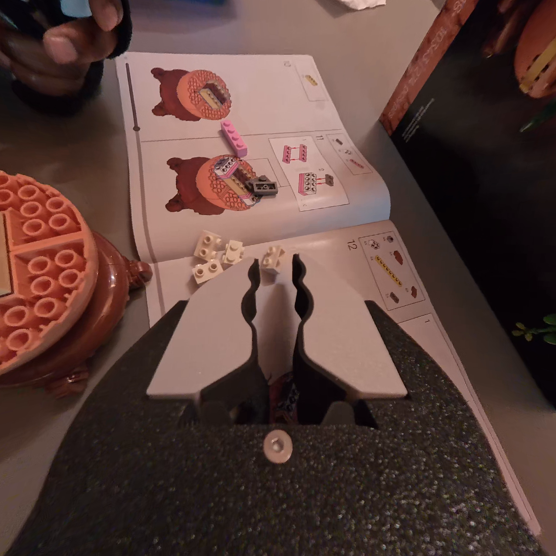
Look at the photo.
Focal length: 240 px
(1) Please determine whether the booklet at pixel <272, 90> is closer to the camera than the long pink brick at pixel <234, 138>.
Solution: No.
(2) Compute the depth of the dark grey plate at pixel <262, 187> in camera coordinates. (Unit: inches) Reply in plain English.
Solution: Measured from the camera, the dark grey plate at pixel <262, 187> is 6.5 inches away.
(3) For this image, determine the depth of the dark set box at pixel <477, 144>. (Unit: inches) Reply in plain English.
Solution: The image puts the dark set box at pixel <477, 144> at a depth of 6.2 inches.
